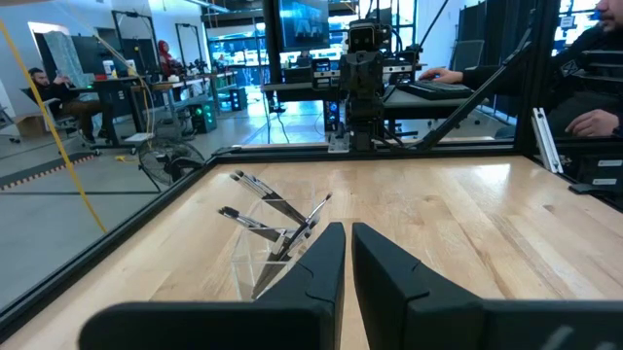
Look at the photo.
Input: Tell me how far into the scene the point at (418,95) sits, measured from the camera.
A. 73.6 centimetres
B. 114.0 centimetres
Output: B
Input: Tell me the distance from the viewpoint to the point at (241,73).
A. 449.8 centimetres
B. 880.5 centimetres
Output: A
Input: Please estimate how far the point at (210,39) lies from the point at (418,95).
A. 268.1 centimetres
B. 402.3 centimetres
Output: B
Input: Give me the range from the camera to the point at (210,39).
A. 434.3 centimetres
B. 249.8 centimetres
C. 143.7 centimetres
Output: A
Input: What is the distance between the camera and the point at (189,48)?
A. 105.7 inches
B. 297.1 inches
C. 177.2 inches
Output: C
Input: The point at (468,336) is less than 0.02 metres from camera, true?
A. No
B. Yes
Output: A
